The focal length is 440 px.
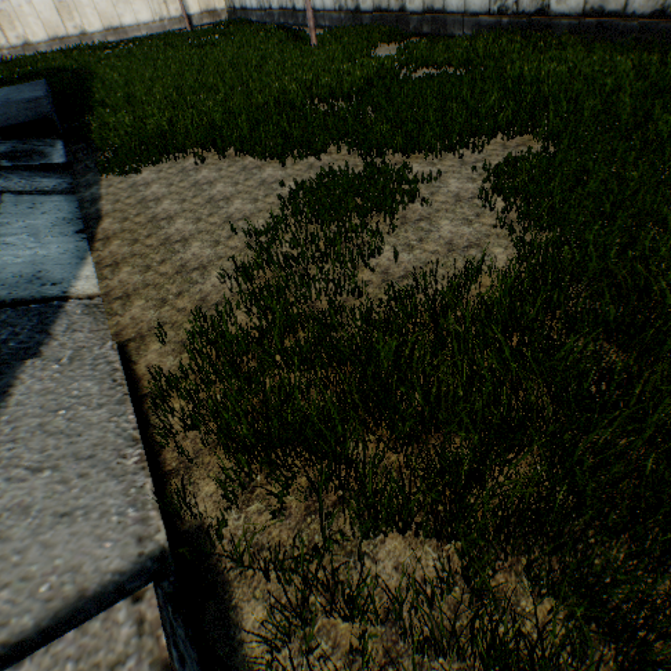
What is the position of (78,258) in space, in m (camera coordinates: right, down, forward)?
(-3.76, -1.14, 6.62)

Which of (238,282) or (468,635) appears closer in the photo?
(468,635)

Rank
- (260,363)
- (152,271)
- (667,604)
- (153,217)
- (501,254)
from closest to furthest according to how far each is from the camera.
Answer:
(667,604), (260,363), (501,254), (152,271), (153,217)

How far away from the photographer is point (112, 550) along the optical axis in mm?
2976

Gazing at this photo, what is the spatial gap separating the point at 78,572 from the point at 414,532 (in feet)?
6.85

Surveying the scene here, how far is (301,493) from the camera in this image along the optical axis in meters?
3.32

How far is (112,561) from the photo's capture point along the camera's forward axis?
2.92 meters

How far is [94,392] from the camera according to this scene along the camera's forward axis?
4.13 meters

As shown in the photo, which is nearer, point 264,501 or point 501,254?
point 264,501

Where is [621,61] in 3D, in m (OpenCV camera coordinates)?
(6.57, -6.29, 9.51)

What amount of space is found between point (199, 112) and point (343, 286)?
885 centimetres

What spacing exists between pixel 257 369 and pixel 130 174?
7.47 metres

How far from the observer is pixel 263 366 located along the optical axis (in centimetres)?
411

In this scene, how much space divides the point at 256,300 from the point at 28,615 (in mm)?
3158

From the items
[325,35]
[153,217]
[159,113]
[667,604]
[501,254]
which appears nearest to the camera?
[667,604]

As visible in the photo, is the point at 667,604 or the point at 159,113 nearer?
the point at 667,604

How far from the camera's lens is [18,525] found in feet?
10.1

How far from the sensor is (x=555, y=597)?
2516 millimetres

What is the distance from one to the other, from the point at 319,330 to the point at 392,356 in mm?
925

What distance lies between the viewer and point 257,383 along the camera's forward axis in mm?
3810

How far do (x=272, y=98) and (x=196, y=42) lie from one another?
17.8m

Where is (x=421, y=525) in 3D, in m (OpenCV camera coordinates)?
(0.56, 1.21, 2.88)

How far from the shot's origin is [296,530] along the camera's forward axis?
10.3 feet
